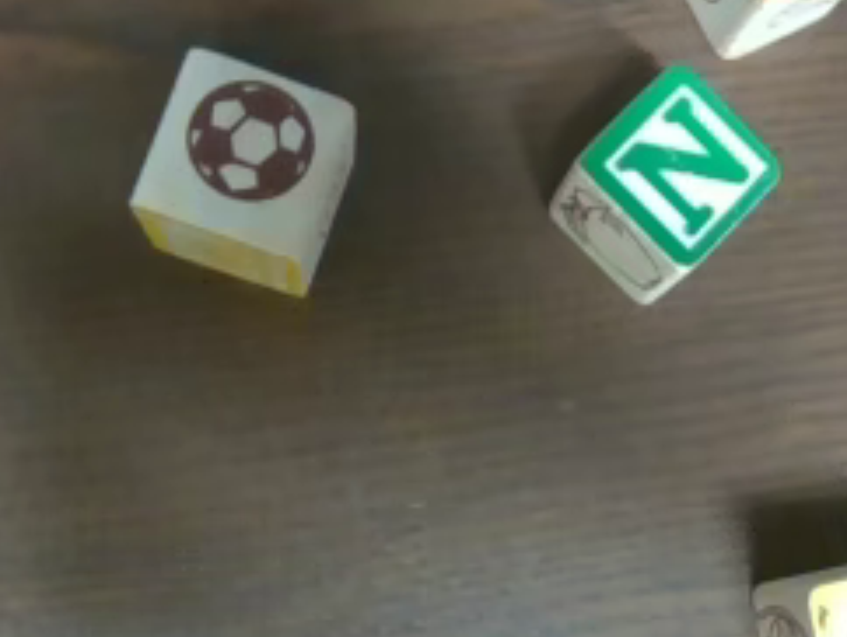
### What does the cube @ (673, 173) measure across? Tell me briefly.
Close to 3.8 cm.

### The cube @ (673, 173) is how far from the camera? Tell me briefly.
The camera is 20.7 cm from the cube @ (673, 173).

